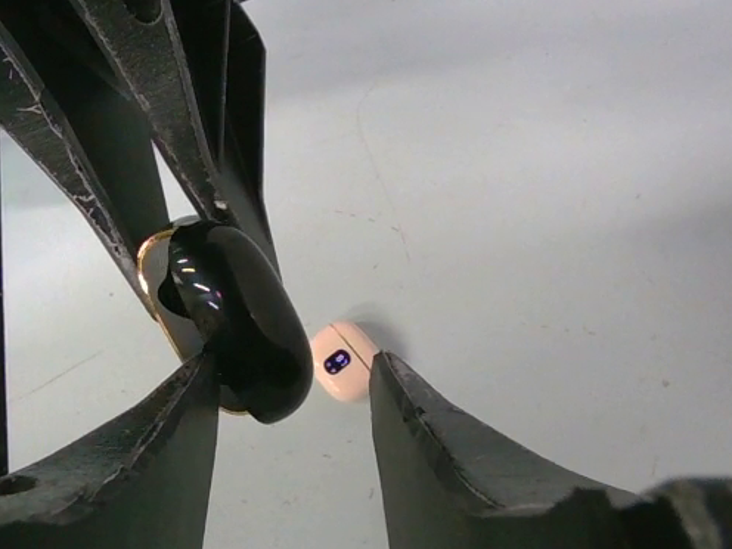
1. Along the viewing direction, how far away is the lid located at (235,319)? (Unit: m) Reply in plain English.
0.148m.
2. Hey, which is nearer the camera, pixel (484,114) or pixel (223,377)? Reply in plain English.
Pixel (223,377).
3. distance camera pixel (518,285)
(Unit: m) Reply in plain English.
The camera is 0.477m from pixel (518,285).
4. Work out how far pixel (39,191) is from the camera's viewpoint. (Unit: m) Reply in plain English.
Approximately 0.499m.
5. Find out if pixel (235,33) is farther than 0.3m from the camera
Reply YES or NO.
NO
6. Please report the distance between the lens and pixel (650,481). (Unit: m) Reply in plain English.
I'd estimate 0.426m.
